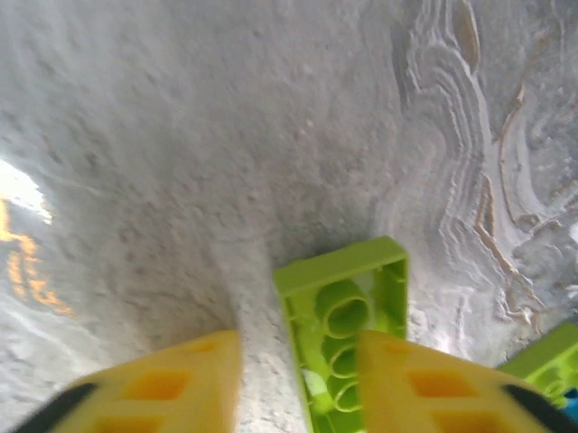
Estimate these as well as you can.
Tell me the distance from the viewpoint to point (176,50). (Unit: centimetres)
Around 6.2cm.
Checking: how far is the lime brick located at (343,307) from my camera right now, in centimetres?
Close to 9.1cm.
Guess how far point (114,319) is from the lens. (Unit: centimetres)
Depth: 8.2cm.
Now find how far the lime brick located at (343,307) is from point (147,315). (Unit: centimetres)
That's roughly 4.8cm.
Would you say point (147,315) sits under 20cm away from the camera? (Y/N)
Y
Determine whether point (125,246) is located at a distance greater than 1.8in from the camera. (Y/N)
Y
